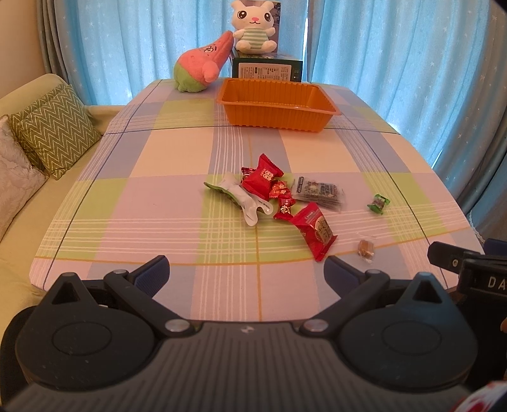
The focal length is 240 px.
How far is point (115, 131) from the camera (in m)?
0.503
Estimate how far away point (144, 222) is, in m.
0.320
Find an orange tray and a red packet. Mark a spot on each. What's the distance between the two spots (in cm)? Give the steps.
Orange tray: pixel (245, 109), depth ≈ 46.8 cm
Red packet: pixel (310, 222), depth ≈ 28.2 cm
Difference in the image plane ≈ 23.0 cm
Depth difference = 46.8 − 28.2 = 18.6 cm
Total distance = √(difference in the image plane² + depth difference²) = √(23.0² + 18.6²) = 29.6 cm
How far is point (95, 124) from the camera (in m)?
1.072
